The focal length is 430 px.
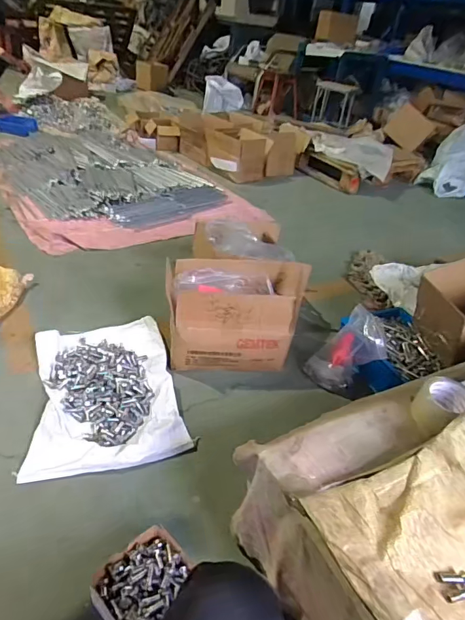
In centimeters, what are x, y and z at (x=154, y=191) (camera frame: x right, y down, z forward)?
(-45.3, -68.8, 247.4)

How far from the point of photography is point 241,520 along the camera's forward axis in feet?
2.690

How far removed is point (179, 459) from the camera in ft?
3.370

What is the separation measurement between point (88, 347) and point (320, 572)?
954 millimetres

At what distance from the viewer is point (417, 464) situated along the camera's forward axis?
0.657m

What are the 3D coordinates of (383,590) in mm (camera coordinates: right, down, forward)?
(187, 348, 531)

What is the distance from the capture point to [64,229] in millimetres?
2023

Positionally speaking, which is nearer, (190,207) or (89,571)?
(89,571)

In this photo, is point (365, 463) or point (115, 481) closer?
point (365, 463)

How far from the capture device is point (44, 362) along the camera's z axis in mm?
1259

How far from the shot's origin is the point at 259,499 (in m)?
0.740

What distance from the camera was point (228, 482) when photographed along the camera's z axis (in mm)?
1007

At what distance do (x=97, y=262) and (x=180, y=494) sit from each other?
3.701 feet

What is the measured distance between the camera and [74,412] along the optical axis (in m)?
1.111

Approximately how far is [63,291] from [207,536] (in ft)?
3.659

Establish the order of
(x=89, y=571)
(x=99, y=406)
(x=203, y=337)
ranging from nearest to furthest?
(x=89, y=571) → (x=99, y=406) → (x=203, y=337)

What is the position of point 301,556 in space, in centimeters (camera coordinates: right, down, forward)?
(10.4, 37.2, 64.6)

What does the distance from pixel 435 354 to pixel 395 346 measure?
12.7 cm

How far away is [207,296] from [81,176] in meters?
1.662

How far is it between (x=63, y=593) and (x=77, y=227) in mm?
1655

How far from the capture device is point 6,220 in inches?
80.43

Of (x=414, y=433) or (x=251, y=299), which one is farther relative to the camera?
(x=251, y=299)

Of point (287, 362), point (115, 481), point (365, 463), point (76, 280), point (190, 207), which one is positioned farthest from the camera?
point (190, 207)
